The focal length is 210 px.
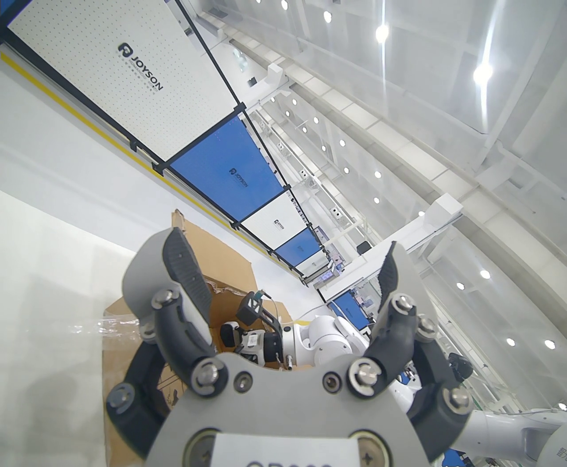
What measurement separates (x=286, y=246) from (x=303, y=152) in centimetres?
762.8

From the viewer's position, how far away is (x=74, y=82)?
145.9 cm

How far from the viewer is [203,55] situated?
1767 millimetres

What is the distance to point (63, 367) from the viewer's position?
10.33 inches

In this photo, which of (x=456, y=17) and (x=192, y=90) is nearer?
(x=192, y=90)

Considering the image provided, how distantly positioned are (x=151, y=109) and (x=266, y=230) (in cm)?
263.1

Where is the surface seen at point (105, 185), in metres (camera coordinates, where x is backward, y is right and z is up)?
(-1.415, -1.286, 0.342)

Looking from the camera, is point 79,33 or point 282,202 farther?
point 282,202

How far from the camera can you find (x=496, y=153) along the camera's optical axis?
6750mm

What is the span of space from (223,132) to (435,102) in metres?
8.512

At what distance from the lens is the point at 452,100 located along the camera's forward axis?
22.104 feet

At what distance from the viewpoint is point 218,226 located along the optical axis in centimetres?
299.6

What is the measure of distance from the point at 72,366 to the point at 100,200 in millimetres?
1426

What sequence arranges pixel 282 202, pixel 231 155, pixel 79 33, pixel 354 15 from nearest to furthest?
pixel 79 33 → pixel 231 155 → pixel 282 202 → pixel 354 15

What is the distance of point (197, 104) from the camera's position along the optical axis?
79.64 inches

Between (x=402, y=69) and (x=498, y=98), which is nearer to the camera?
(x=498, y=98)

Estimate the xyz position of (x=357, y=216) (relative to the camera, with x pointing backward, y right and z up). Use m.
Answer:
(-10.384, 3.375, 0.860)

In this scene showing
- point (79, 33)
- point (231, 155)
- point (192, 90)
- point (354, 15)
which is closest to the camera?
point (79, 33)

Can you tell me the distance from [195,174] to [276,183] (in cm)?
125.0

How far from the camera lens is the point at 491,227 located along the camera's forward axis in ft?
21.535

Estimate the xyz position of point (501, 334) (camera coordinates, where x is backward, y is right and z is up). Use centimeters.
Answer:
(-791.8, 866.1, -411.3)

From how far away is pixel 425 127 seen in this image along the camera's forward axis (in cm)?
804.0

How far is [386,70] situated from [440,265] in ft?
28.033
